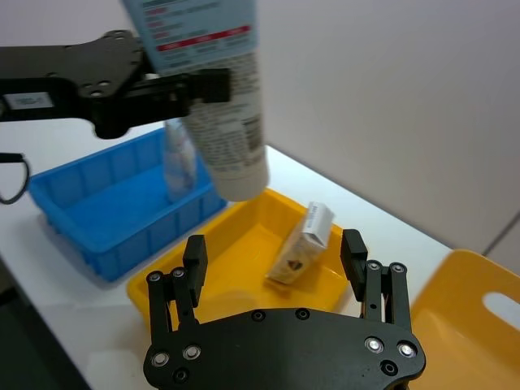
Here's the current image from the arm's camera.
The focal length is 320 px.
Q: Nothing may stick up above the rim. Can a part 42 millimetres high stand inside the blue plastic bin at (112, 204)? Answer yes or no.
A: Yes
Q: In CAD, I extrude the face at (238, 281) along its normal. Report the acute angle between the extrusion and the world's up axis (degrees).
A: 2 degrees
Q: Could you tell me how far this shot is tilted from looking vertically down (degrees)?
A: 48 degrees
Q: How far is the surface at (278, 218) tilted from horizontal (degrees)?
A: 87 degrees
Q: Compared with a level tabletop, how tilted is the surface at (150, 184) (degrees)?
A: 4 degrees
